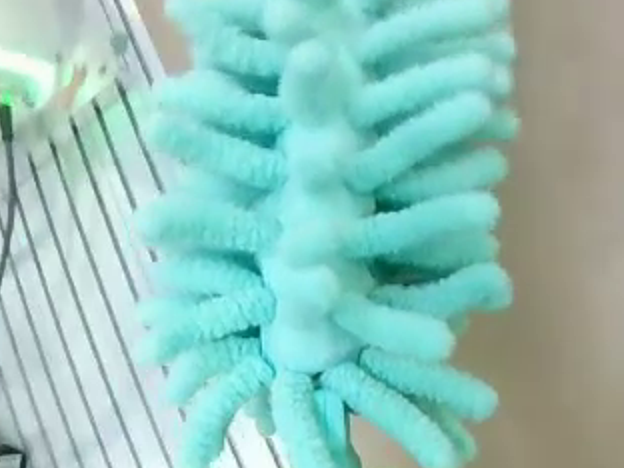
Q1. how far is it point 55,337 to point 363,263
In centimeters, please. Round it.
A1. 55

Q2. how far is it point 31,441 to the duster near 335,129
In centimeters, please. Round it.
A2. 59

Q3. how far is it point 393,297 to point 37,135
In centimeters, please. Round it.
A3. 60

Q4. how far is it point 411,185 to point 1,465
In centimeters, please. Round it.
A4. 60

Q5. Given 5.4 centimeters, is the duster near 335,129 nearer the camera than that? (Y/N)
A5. N.

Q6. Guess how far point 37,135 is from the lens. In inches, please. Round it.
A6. 25

